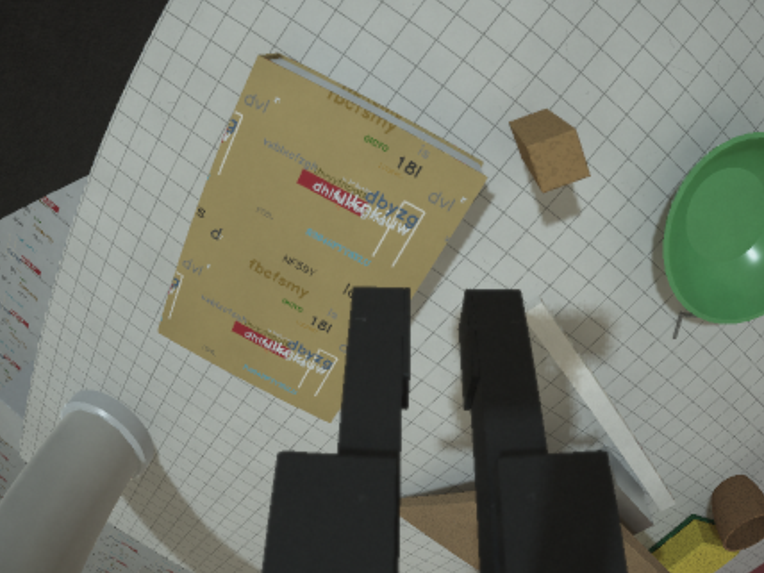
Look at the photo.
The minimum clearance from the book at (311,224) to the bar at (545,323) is 6.4 centimeters.
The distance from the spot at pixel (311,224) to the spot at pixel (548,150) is 12.1 centimeters.
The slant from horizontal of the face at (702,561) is 0 degrees.
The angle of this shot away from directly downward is 28 degrees.
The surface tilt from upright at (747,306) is 28 degrees.
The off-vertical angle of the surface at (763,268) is 43 degrees.
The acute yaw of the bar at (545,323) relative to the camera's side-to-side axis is 51 degrees.
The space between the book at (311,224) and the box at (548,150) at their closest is 1.9 centimeters.
